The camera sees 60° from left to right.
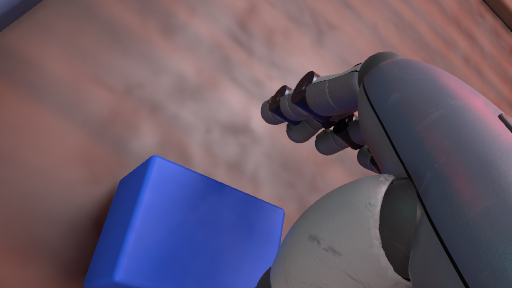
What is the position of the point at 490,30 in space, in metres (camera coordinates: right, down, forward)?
(0.315, -0.153, 0.596)

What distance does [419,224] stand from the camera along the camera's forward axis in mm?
89

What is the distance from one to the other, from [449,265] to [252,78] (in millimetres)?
258

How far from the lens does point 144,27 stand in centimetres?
28.5

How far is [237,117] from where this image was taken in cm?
30.5

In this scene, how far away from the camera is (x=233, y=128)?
0.984 feet

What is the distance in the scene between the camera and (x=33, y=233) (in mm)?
213

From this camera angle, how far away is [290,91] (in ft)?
0.659

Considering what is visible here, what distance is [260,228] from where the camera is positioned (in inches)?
8.91

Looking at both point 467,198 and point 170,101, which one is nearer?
point 467,198

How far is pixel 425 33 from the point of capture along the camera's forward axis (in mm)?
492

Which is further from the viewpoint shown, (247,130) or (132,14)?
(247,130)

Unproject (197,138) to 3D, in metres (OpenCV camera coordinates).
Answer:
(-0.037, -0.003, 0.281)

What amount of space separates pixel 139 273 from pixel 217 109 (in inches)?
5.44

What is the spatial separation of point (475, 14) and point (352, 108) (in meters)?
0.524

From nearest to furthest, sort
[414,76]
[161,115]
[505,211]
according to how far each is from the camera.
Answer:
[505,211], [414,76], [161,115]

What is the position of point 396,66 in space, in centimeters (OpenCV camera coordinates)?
(4.0, -2.2, 12.6)

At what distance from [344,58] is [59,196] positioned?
0.267 metres

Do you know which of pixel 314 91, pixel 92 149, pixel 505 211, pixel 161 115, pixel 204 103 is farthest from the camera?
pixel 204 103

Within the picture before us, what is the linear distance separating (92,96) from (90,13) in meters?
0.054

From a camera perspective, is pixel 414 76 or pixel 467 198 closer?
pixel 467 198

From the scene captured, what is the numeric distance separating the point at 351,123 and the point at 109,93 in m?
0.140

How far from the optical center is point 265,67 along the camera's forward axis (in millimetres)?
335
